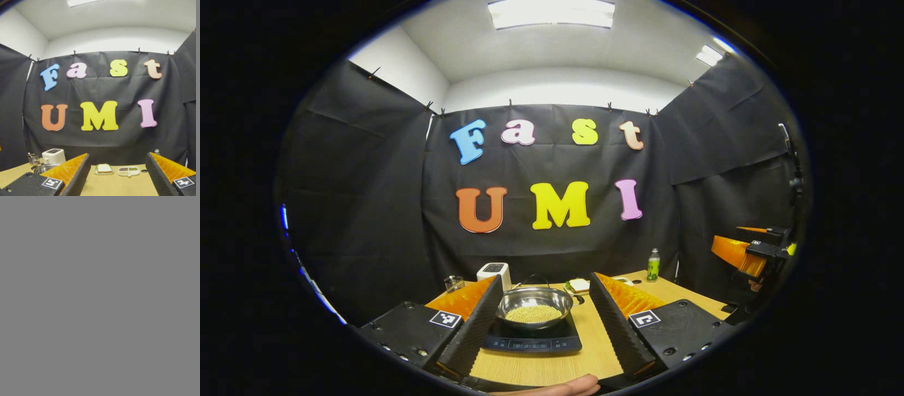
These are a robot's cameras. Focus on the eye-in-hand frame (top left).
What's the depth of the spot at 151,40 in this frame (centimetres)? No need to be exact.
162
what depth is the divided dish at 128,170 at
(Unit: centimetres) No need to be exact.
64
The spot at 128,150 to the divided dish at 128,170, how far (centimetres)? No need to be exact.
30
Which is nearer to us in this shot, the spot at 128,150 or the spot at 80,56?
spot at 128,150
